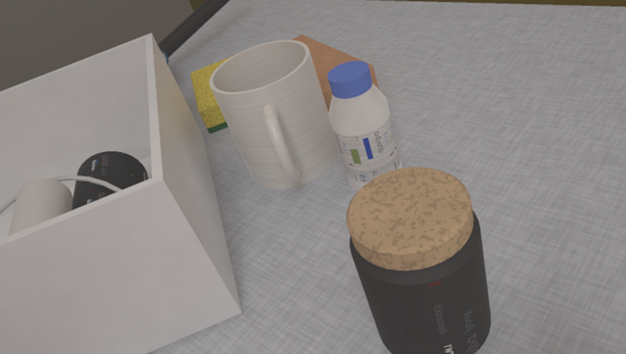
Identify the one closer to the camera: the mug seen at (280, 100) or the point at (157, 58).
A) the mug seen at (280, 100) B) the point at (157, 58)
Answer: A) the mug seen at (280, 100)
What's the range from the camera to the bottle seen at (362, 124)?
A) 37 centimeters B) 70 centimeters
Answer: A) 37 centimeters
the depth at the jar seen at (421, 262)?
A) 14 centimeters B) 23 centimeters
Answer: B) 23 centimeters
Report the point-to-point distance between the point at (134, 18) and the jar seen at (421, 262).
A) 90 centimeters B) 42 centimeters
Answer: A) 90 centimeters
Tell me which of the point at (188, 327) and the point at (134, 18) is more distant from the lens.
A) the point at (188, 327) B) the point at (134, 18)
Answer: B) the point at (134, 18)
